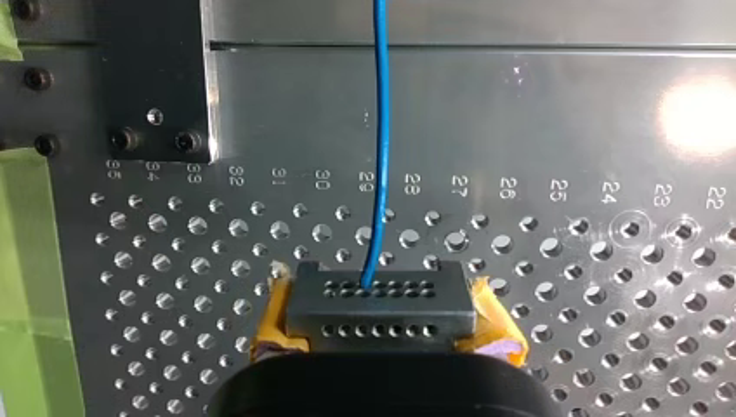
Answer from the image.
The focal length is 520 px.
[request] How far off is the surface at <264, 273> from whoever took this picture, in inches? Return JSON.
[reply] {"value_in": 9.7}
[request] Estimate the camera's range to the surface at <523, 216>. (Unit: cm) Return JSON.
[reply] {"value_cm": 22.1}
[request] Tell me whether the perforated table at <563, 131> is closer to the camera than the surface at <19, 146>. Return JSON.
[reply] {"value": true}
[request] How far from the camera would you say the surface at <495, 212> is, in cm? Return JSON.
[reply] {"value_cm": 22.3}
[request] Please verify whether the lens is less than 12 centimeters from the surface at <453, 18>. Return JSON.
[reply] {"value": false}
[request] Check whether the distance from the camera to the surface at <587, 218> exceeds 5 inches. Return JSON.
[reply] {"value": true}
